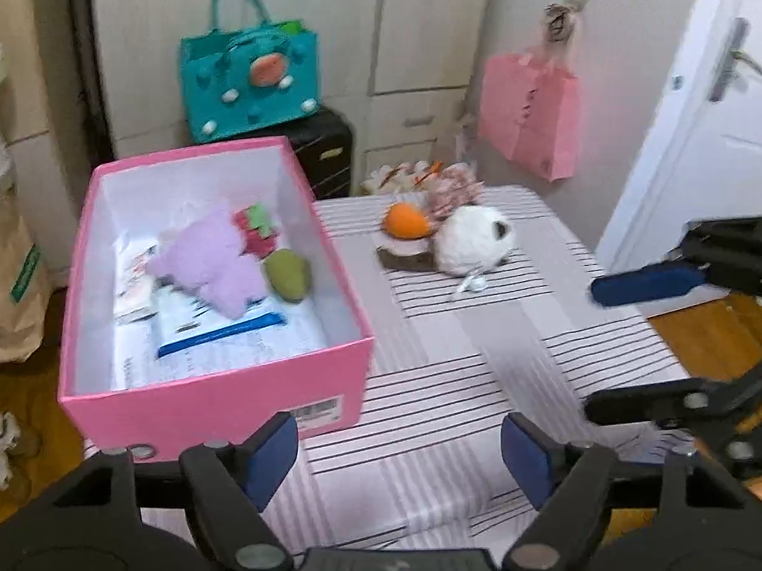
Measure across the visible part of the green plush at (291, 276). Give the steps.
Physical size ≈ 5.5 cm
Edges: (278, 249), (302, 300)
Size in the image = sqrt((302 - 278)^2 + (300 - 249)^2) = 56 px
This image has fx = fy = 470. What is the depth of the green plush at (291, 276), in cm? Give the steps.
Depth = focal length * physical size / size in the image = 470 * 5.5 / 56 = 46.2 cm
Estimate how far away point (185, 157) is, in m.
0.427
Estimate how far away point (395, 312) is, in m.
0.461
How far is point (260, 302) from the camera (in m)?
0.411
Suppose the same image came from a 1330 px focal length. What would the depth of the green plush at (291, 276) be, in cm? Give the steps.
Depth = focal length * physical size / size in the image = 1330 * 5.5 / 56 = 130.6 cm
